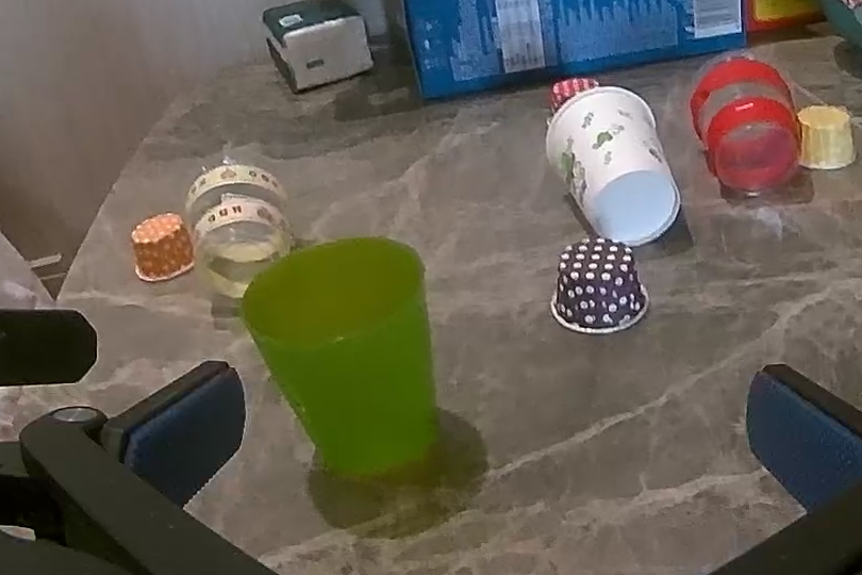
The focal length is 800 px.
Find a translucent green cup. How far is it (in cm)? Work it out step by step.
Location: (326, 306)
Opposite edges: (268, 367), (430, 350)
Size in the image = √((430 - 268)² + (367 - 350)²) = 163 px
Real size ≈ 6.2 cm
Distance = focal length · real size / size in the image = 800 · 6.2 / 163 = 30.4 cm
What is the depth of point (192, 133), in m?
0.717
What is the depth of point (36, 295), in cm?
81.8
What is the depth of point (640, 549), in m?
0.264
